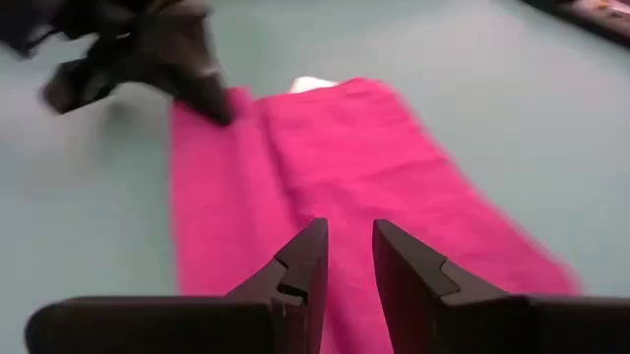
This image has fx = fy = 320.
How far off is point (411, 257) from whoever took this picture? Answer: approximately 7.5 cm
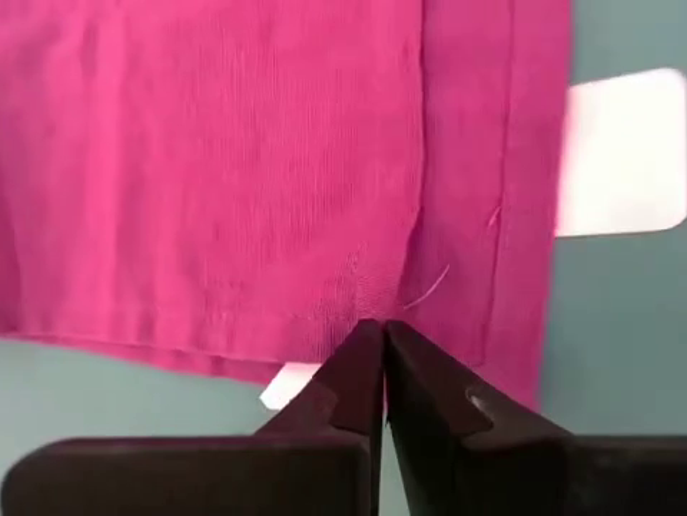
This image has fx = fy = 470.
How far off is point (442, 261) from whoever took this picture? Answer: approximately 12.1 cm
